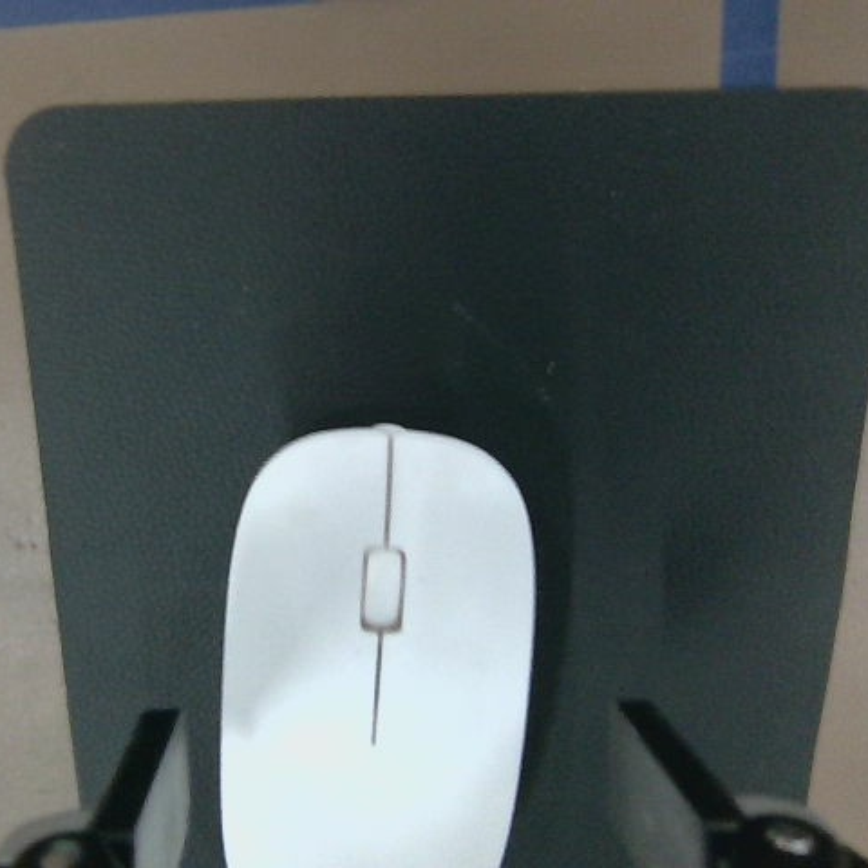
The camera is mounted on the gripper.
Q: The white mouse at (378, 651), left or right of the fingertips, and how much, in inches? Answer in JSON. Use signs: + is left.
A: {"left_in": 0.1}
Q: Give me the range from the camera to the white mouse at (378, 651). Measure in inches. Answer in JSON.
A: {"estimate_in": 6.2}
